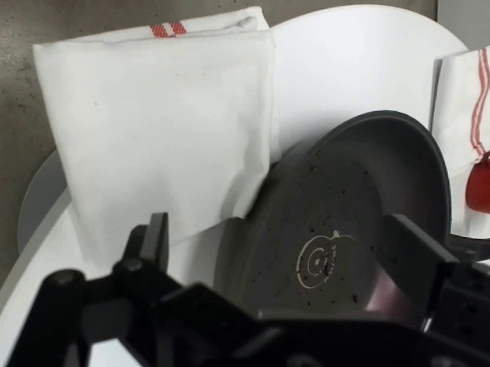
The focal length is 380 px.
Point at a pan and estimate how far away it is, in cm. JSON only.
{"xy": [369, 173], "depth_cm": 40.7}
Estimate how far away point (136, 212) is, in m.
0.26
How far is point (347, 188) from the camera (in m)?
0.39
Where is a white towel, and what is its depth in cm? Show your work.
Location: (158, 101)
Endpoints: (60, 157), (270, 121)
Apparent span = sqrt((270 - 60)**2 + (157 - 121)**2) = 213 px
Actual span ~ 14.9 cm
Depth = focal length * actual span / apparent span = 380 * 14.9 / 213 = 26.6 cm
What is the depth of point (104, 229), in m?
0.25
